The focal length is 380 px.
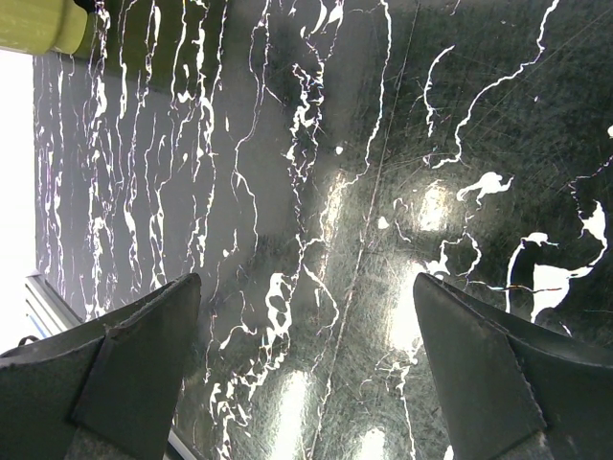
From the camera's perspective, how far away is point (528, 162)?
0.499 ft

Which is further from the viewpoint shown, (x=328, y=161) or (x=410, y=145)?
(x=328, y=161)

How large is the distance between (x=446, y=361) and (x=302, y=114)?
0.164 metres

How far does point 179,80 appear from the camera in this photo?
11.98 inches

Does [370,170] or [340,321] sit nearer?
[370,170]

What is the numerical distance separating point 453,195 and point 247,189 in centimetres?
14.3

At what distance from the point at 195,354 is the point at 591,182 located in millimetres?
304

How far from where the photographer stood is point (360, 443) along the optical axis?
220 millimetres

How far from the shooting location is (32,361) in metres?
0.066

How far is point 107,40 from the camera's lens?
38.1 centimetres

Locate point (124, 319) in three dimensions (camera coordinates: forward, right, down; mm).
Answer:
(97, -48, 22)

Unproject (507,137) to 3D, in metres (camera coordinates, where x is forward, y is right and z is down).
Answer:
(0.156, 0.083, -0.041)

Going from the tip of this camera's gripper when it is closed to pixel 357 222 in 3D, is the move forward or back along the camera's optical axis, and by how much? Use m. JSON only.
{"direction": "forward", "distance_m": 0.058}

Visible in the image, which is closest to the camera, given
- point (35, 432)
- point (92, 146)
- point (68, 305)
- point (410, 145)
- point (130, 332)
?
point (35, 432)

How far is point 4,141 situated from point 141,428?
657 mm

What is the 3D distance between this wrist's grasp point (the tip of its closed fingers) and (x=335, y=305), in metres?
0.078

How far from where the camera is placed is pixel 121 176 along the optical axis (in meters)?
0.386

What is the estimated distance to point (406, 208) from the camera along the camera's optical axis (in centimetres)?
18.8

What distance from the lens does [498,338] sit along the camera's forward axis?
8.3 centimetres

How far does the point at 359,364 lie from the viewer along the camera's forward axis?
0.215m

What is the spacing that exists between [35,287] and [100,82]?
404 millimetres

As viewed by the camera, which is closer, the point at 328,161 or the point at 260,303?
the point at 328,161

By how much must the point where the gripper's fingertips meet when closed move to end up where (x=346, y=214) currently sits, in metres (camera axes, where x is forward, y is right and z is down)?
(0.063, 0.022, -0.031)

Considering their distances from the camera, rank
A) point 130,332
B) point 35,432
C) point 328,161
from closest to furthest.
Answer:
point 35,432
point 130,332
point 328,161

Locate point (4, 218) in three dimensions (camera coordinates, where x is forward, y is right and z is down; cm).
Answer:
(59.8, -49.4, -2.6)

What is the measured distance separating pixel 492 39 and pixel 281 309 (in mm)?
190

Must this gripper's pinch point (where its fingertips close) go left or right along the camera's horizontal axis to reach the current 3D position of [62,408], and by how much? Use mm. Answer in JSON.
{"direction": "left", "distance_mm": 42}
